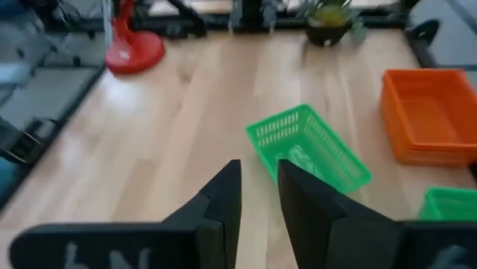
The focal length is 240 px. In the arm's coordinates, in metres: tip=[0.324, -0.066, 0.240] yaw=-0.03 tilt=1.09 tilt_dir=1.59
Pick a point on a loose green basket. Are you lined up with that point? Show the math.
Loose green basket: pixel (309, 149)
Going straight down, the gripper lands: below the picture
Offset right in the picture ≈ 0.087 m
Offset up in the picture ≈ 0.184 m
Picture right, in the arm's axes = (cos(yaw), sin(yaw)) = (cos(-0.03), sin(-0.03)) = (1.000, -0.030)
Picture up, in the arm's axes = (-sin(yaw), cos(yaw)) = (0.030, 1.000)
Move = offset right × picture right + offset up × picture up = 0.087 × (1.000, -0.030) + 0.184 × (0.030, 1.000) = (0.093, 0.181) m
New position = tip + move = (0.324, -0.066) + (0.093, 0.181) = (0.417, 0.115) m
Distance to move = √(0.093² + 0.181²) = 0.203 m
Lined up (within 0.02 m)? 0.203 ≥ 0.02, so no
